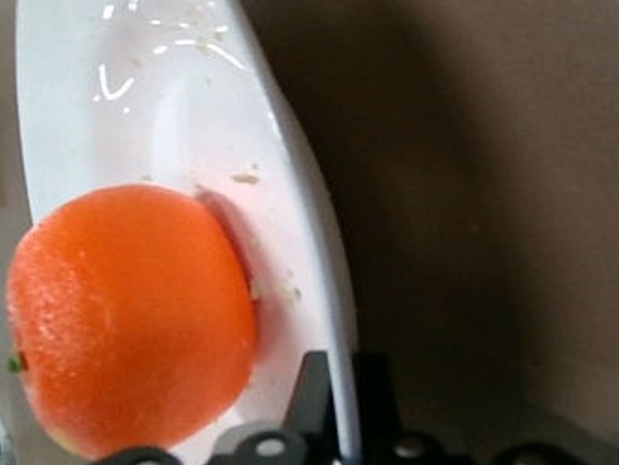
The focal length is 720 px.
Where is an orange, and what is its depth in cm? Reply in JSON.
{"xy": [131, 320], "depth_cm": 17.4}
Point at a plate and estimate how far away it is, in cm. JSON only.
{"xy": [144, 80], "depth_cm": 22.3}
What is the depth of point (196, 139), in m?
0.213
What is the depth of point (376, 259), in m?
0.166
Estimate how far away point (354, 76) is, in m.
0.161
